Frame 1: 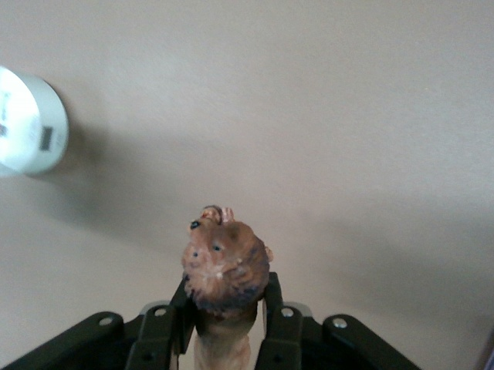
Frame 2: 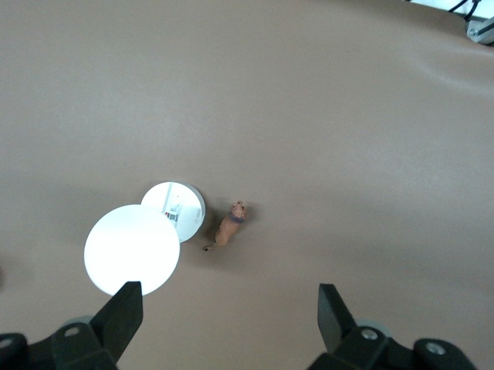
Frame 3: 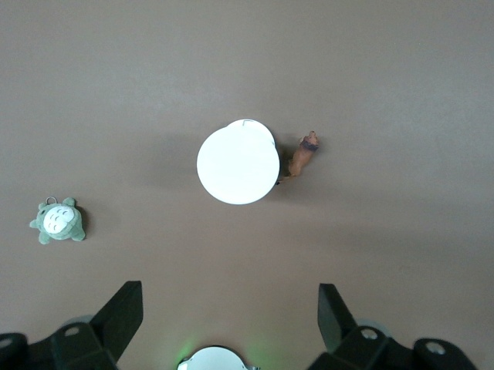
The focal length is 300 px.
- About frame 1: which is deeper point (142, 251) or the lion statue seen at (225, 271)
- That would be point (142, 251).
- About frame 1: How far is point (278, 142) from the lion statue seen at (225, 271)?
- They're about 0.21 m apart.
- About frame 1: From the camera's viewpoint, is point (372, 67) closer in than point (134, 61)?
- yes
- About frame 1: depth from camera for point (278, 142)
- Roughly 0.30 m.
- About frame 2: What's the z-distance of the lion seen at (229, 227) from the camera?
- 0.53 m.
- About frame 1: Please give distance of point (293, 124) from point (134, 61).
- Roughly 0.18 m.
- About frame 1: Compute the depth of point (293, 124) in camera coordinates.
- 0.29 m from the camera.
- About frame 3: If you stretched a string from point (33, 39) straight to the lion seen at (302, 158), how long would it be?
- About 0.61 m.
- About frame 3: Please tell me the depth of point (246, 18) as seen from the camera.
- It's about 0.59 m away.
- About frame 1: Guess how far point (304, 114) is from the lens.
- Roughly 0.29 m from the viewpoint.
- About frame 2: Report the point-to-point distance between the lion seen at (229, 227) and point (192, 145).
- Around 0.18 m, point to point.
